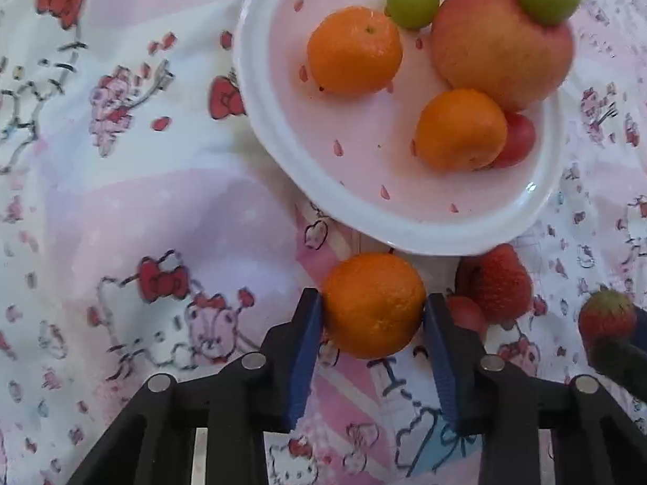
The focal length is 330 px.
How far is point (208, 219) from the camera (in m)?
0.12
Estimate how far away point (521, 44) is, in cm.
12.0
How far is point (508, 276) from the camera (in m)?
0.14
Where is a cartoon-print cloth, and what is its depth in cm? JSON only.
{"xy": [107, 176], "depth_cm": 10.0}
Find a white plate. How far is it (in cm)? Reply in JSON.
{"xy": [258, 101], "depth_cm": 11.6}
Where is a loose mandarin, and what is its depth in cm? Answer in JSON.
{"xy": [374, 302], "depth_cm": 11.1}
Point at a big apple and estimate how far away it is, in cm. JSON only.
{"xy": [497, 39], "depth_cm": 12.2}
